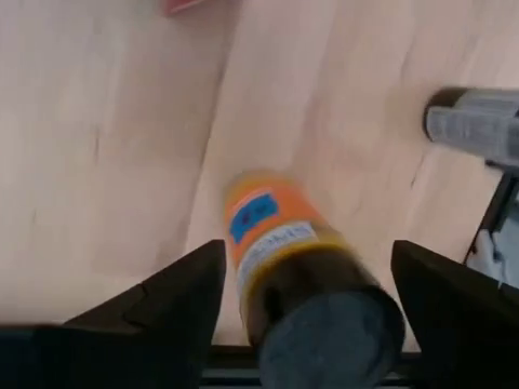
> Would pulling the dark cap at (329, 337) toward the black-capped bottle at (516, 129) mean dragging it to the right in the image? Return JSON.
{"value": "yes"}
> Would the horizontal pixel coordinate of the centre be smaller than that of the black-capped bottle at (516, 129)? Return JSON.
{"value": "yes"}
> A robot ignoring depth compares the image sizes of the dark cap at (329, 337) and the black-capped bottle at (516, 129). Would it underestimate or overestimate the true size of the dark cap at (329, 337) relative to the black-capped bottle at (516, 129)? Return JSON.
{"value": "overestimate"}
